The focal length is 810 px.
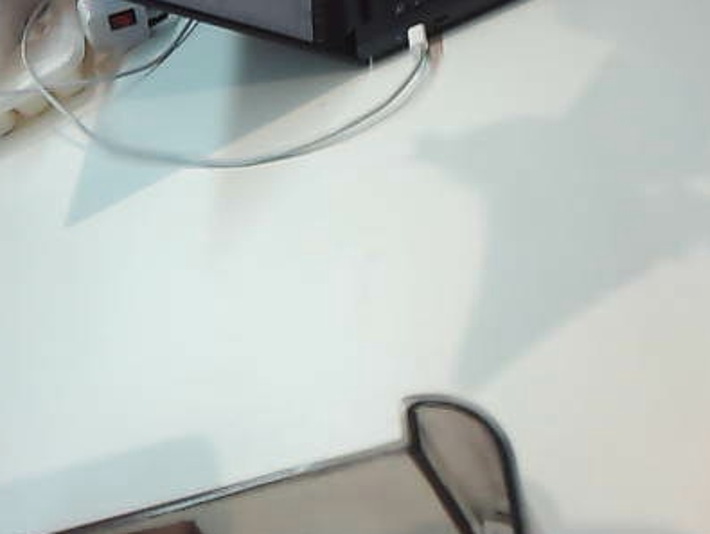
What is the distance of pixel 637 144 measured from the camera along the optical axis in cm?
35.5

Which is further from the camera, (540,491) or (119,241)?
(119,241)

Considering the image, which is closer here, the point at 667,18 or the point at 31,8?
the point at 667,18

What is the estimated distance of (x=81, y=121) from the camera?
0.634 meters

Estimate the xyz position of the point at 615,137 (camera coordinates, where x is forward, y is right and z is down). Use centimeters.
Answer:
(36.3, 11.6, -5.7)

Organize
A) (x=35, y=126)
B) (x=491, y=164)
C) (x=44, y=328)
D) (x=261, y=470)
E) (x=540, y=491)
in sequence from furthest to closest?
(x=35, y=126)
(x=44, y=328)
(x=491, y=164)
(x=261, y=470)
(x=540, y=491)

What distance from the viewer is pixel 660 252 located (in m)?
0.309

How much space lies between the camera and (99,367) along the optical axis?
417mm

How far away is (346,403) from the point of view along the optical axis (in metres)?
0.328

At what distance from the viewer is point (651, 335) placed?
286 mm

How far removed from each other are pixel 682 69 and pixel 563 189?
0.083 metres

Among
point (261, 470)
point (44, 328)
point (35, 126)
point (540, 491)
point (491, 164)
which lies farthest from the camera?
point (35, 126)

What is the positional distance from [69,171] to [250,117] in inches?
5.97

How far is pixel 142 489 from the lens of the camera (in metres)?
0.346

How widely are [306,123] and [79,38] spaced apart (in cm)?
25.3

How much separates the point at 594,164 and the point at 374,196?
0.110 metres

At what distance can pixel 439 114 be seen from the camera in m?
0.435

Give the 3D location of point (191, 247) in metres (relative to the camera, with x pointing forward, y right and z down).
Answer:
(0.454, -0.090, -0.011)

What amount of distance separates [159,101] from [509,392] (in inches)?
15.56

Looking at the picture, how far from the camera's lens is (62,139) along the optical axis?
2.058ft

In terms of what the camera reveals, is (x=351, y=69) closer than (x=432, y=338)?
No

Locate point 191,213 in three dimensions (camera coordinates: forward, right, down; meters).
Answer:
(0.477, -0.095, -0.031)

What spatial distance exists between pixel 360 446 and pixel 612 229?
0.438 ft
